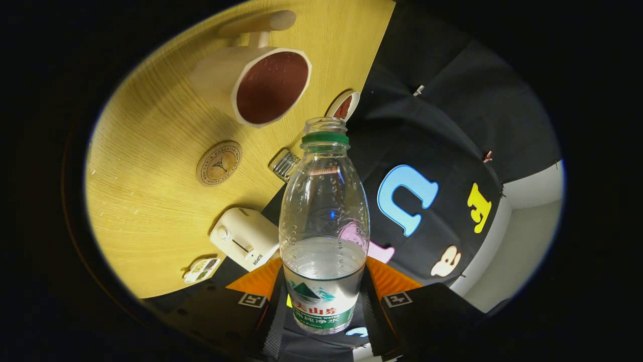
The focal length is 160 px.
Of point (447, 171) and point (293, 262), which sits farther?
point (447, 171)

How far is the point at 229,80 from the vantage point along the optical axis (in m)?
0.07

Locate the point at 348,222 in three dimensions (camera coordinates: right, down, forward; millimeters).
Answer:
(13, 23, 94)

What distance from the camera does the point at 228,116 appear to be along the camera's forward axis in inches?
8.41

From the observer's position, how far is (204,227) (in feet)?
1.02

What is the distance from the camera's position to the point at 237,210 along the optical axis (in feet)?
1.18

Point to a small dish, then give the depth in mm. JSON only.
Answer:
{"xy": [344, 104], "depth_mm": 518}

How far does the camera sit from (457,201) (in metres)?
0.74

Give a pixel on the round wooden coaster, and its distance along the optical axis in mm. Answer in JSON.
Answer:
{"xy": [219, 163], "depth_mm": 253}

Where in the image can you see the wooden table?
(145,200)

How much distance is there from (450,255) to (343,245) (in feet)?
3.46

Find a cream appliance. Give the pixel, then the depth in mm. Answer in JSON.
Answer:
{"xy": [245, 237], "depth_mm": 326}

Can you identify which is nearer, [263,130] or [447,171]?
[263,130]

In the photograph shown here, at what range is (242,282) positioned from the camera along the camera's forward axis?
0.276 ft

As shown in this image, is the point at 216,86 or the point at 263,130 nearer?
the point at 216,86

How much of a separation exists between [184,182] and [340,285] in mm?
275

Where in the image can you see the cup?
[261, 85]

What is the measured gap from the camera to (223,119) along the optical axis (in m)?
0.21

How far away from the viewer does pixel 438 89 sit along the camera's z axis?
597 millimetres

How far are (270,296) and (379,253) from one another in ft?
2.42

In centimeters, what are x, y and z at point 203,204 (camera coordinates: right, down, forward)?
(-25.3, 4.1, 27.1)

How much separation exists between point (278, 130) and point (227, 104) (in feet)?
0.98

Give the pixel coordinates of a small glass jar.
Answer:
[286, 164]
